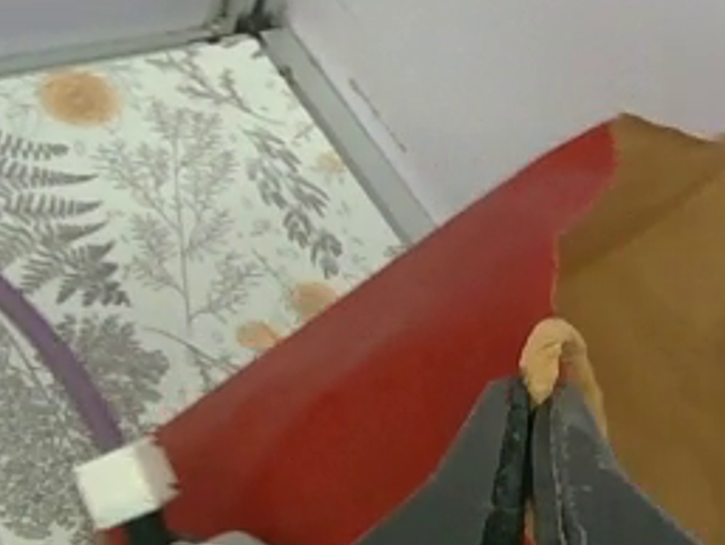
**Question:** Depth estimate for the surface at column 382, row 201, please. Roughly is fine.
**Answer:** 65 cm

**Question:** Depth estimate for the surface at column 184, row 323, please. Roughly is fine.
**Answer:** 56 cm

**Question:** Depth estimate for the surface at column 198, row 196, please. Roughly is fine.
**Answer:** 61 cm

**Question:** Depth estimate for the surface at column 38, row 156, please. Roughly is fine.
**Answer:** 60 cm

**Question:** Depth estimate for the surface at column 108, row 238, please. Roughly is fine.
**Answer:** 58 cm

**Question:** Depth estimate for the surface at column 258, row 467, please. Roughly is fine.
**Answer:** 27 cm

